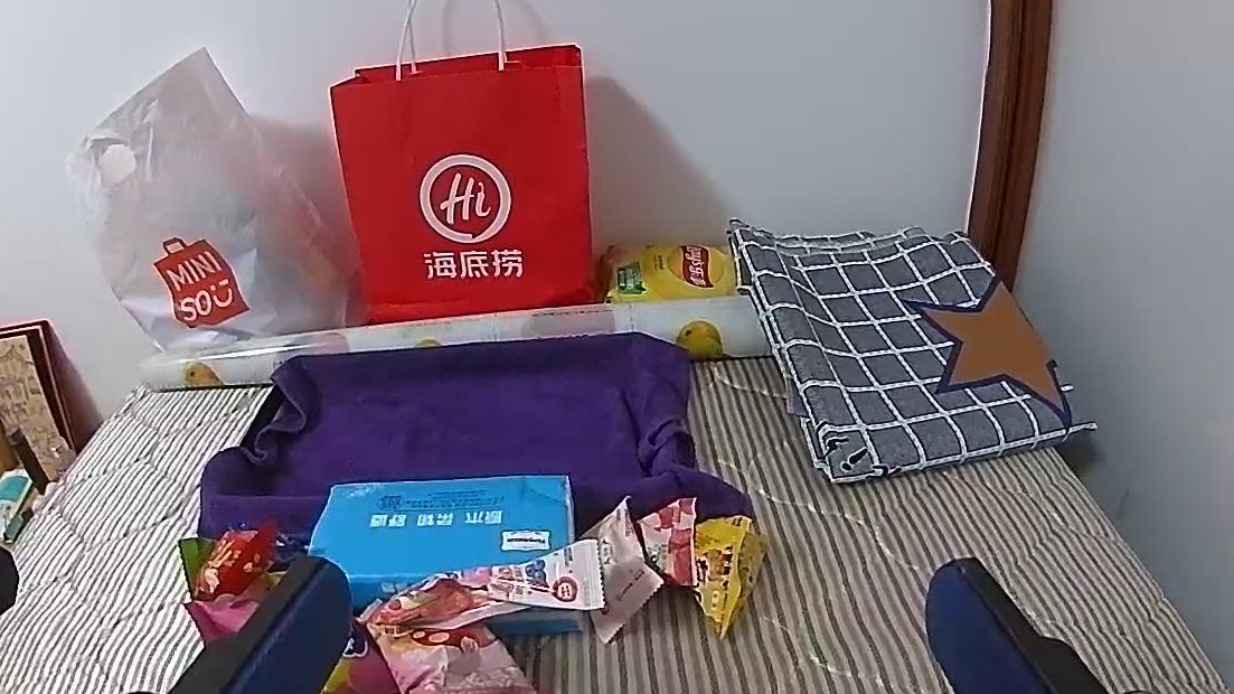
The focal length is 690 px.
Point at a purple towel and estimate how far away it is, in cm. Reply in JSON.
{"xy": [597, 410], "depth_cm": 56.4}
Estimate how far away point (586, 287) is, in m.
0.644
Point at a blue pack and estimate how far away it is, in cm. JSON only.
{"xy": [393, 536], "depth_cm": 36.1}
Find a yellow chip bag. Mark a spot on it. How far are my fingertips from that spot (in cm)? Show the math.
Where the fingertips would meet: pixel (646, 556), depth: about 12.9 cm
Yellow chip bag: pixel (728, 546), depth: about 37.2 cm
Ahead = object depth - fingertip depth = 37.2 - 12.9 = 24.3 cm
Right of the fingertips: about 4.8 cm
Down from the fingertips: about 6.4 cm
Straight-line distance = sqrt(ahead^2 + right^2 + down^2) = sqrt(24.3^2 + 4.8^2 + 6.4^2) = 25.6 cm
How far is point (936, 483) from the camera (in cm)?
48.5
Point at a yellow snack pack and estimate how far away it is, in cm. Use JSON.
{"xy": [636, 273], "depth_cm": 69.0}
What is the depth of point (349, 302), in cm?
67.3
